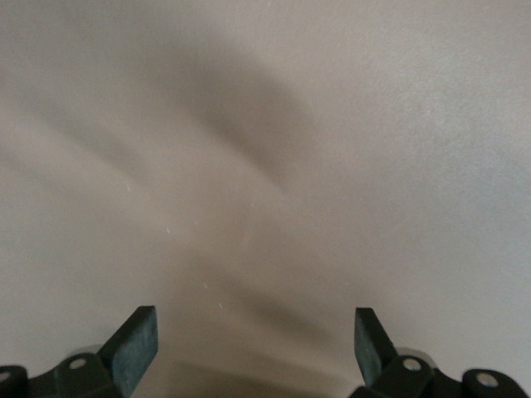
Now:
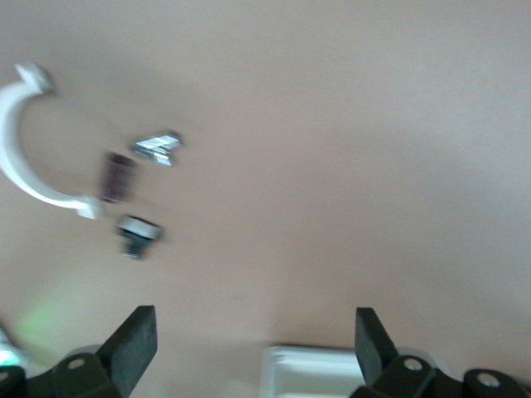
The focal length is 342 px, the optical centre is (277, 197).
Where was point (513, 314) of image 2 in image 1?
out of view
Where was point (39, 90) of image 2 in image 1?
out of view
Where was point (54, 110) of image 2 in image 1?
out of view
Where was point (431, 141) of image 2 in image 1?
[426, 205]
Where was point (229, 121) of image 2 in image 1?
[41, 76]
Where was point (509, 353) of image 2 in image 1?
out of view
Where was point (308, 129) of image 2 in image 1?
[202, 130]
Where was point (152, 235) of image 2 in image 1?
out of view
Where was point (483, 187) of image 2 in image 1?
[484, 291]
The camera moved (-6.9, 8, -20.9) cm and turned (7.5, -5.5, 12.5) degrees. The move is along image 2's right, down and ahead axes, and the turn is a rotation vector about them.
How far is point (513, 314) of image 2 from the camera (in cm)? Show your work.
Same point in image 1: out of view, so can't triangulate
Estimated depth ~ 53.0 cm
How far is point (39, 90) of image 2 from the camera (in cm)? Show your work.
Same point in image 1: out of view, so can't triangulate
Estimated depth ~ 40.4 cm
